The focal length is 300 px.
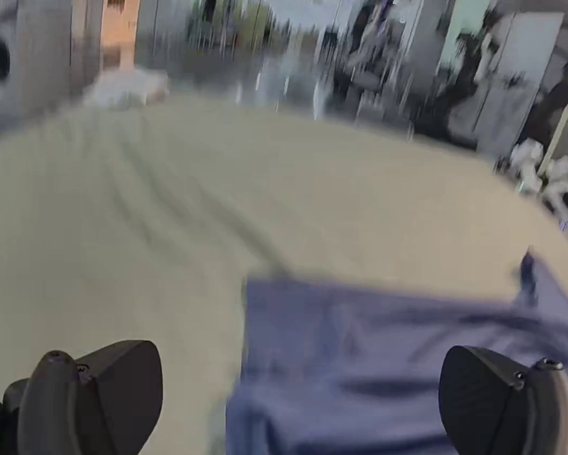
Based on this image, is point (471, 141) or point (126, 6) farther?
point (126, 6)

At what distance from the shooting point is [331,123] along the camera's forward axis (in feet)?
3.253

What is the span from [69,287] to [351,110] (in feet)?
12.113

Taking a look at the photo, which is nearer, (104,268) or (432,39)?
(104,268)

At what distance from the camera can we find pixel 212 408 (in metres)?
0.239

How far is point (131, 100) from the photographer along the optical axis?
842mm

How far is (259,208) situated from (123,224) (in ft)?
0.698

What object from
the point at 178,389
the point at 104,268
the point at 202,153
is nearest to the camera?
the point at 178,389

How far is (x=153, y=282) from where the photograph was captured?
1.106 feet

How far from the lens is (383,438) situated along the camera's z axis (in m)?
0.224

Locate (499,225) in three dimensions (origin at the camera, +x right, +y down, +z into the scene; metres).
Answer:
(0.529, 0.000, 0.625)

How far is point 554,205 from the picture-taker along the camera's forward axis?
76.5 centimetres

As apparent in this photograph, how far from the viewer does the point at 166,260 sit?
36.8 cm

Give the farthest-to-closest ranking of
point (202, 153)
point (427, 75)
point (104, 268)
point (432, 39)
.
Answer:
point (432, 39) → point (427, 75) → point (202, 153) → point (104, 268)

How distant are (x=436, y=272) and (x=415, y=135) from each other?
256.5 cm

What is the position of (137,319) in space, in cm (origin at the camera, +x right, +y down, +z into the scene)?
(-15.6, 9.9, 29.4)

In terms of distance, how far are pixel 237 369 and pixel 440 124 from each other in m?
2.778

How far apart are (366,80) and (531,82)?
82.73 inches

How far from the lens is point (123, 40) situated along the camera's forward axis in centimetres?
531.8

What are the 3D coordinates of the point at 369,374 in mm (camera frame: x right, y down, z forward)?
(86, 153, 282)

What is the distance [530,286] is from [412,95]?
165.10 inches

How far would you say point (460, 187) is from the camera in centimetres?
76.8
